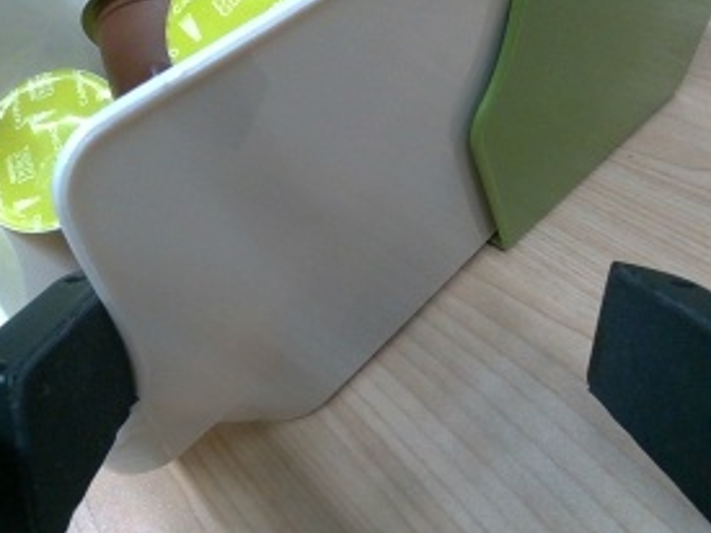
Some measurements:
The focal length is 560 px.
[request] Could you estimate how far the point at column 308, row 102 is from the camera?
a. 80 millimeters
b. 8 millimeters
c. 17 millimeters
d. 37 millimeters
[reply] a.
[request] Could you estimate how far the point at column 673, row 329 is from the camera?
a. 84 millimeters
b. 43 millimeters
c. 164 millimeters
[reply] a.
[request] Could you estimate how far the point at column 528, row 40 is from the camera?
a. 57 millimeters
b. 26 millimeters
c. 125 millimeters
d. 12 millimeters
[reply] c.
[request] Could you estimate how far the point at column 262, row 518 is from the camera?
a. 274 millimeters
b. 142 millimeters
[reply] b.
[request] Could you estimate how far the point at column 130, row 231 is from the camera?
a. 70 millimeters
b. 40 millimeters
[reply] a.
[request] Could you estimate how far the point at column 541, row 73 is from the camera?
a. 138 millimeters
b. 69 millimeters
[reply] a.
